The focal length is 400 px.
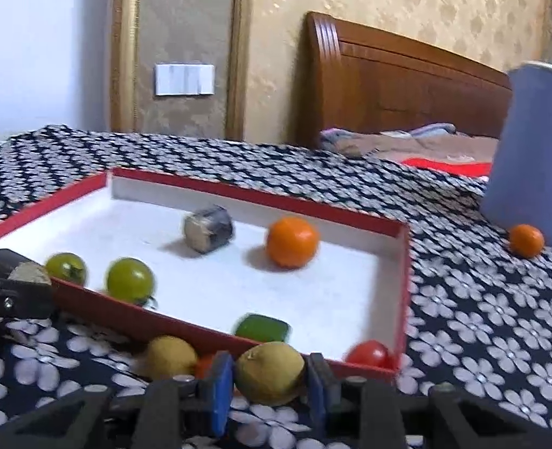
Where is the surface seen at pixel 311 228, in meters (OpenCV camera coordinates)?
(0.028, 0.003, 0.321)

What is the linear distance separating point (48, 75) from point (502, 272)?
1.164 metres

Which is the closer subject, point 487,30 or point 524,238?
point 524,238

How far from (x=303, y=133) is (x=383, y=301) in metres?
1.146

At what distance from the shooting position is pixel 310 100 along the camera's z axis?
1.323 metres

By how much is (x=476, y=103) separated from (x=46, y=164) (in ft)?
6.185

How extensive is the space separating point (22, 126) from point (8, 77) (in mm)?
153

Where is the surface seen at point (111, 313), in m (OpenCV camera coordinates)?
(-0.098, 0.052, 0.222)

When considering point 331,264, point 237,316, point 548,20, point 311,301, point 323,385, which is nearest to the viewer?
point 323,385

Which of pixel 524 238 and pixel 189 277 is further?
pixel 524 238

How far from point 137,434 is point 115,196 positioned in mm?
397

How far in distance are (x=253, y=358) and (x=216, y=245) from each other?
20.2 centimetres

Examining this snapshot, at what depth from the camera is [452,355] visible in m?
0.240

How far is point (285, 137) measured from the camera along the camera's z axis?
4.579 feet

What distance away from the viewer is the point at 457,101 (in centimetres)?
168.4

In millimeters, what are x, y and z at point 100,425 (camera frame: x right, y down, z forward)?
(-37, 41, 70)

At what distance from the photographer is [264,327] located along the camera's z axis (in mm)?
213

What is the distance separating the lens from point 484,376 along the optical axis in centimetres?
22.3

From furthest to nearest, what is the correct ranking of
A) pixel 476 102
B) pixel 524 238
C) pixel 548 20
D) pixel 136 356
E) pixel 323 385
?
1. pixel 548 20
2. pixel 476 102
3. pixel 524 238
4. pixel 136 356
5. pixel 323 385

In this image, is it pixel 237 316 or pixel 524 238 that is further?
pixel 524 238

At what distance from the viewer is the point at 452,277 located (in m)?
0.328

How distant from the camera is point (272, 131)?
136.1 cm

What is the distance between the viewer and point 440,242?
409 mm
